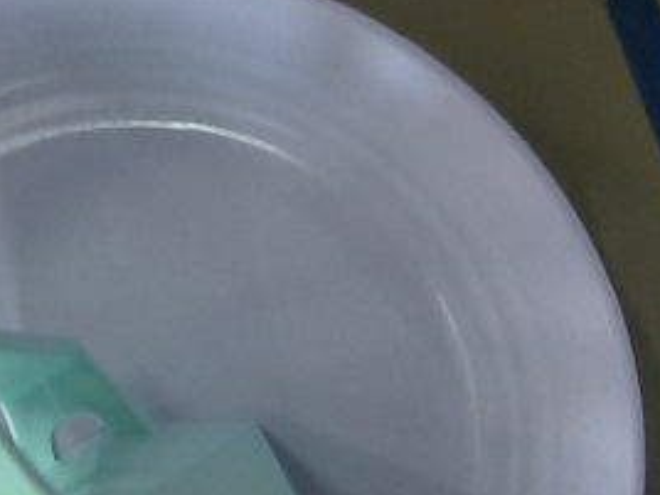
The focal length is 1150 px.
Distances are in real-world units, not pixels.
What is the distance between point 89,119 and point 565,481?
0.127 metres

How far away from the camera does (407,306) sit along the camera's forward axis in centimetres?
24.6

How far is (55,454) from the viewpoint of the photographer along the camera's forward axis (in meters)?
0.244

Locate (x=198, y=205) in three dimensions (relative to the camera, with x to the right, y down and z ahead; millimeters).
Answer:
(-28, -9, 241)

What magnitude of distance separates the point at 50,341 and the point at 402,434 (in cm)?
7.9

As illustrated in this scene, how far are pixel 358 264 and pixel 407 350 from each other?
2.2 centimetres

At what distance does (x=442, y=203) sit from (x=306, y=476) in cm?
6.8

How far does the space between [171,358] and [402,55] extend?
0.265 ft

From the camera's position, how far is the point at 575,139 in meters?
0.240

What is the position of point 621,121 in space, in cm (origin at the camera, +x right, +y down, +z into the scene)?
(5.9, -2.5, 24.0)

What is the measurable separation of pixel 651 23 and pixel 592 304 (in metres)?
0.058

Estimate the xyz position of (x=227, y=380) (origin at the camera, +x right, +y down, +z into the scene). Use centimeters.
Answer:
(-2.2, 2.9, 25.0)

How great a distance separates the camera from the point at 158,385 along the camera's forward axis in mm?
250

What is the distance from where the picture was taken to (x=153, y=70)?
0.233 metres

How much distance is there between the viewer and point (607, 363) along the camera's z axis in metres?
0.242

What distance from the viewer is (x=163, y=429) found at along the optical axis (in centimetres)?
24.8

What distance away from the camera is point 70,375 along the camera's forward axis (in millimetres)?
244

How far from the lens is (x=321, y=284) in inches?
9.65
